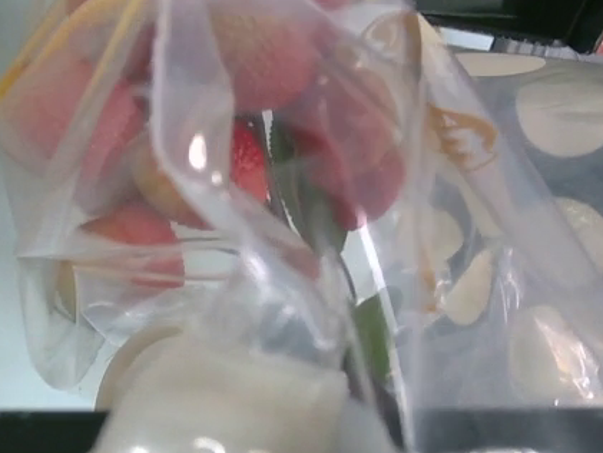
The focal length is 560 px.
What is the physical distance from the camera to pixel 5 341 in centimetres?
22.6

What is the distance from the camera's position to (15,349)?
0.228 m

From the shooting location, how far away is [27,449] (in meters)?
0.032

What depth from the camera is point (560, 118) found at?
0.222 meters

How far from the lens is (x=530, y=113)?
0.220m

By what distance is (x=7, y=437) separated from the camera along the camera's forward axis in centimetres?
3.3

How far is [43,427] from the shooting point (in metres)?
0.033
